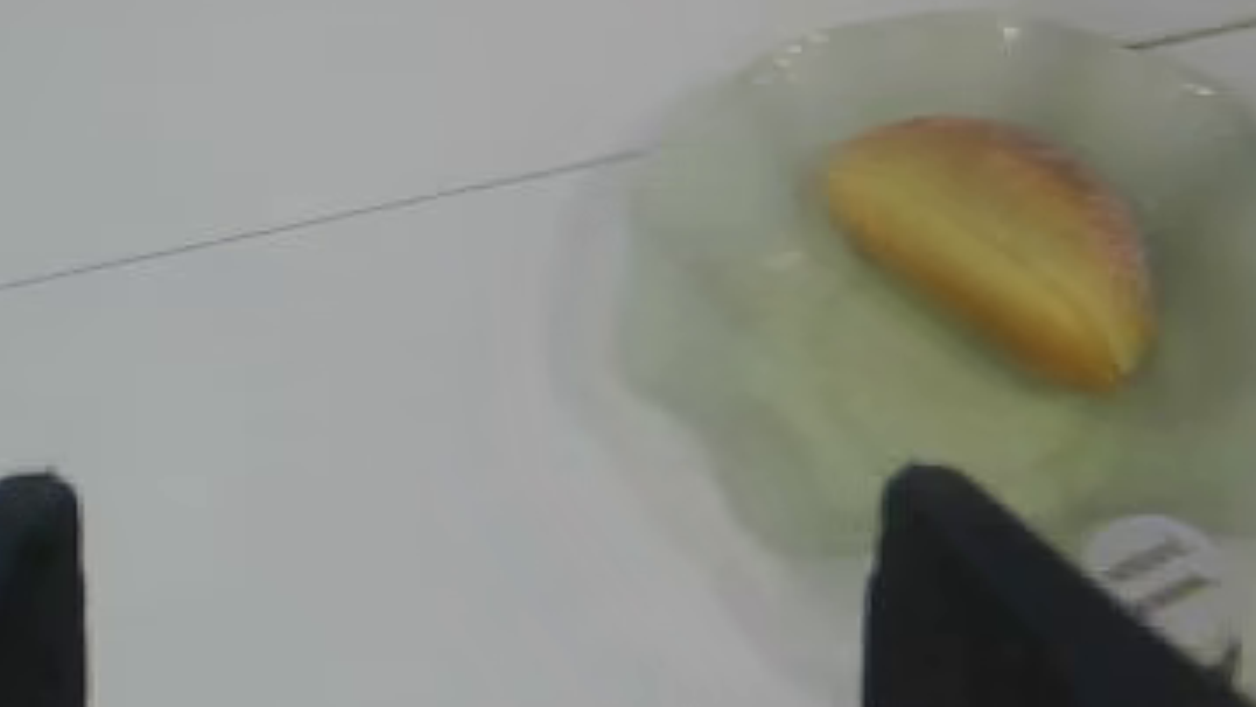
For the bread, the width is 6 centimetres.
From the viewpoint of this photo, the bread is 55 centimetres away.
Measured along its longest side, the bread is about 11 centimetres.
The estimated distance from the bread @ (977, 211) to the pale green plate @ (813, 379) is 8 centimetres.
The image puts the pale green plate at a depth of 58 centimetres.
